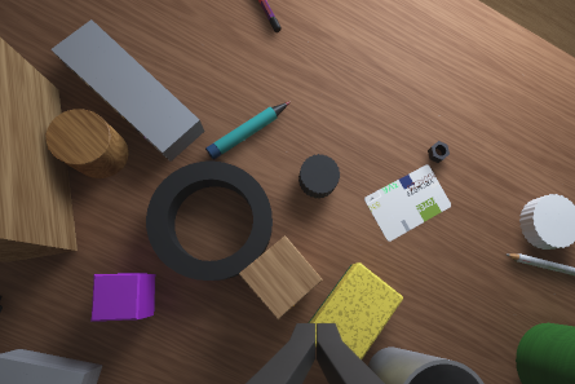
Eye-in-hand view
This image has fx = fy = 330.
**Question:** which direction should the robot hand go, and how much, to face the cube @ <281, 277> straight on
Measure in mm. A rough figure will do. Say it as you would aloud.
**Answer:** Left by thirty millimetres / up by two millimetres.

**Question:** How far must the fingertips go to be at the sponge @ <358, 308> (mm)? A rough figure will do. Say it as you would aloud.
**Answer:** One hundred forty-two millimetres.

**Question:** how much further forward from the fingertips to the cap @ <318, 176>
Measure in mm. A rough figure will do. Say it as you would aloud.
**Answer:** One hundred sixty-eight millimetres.

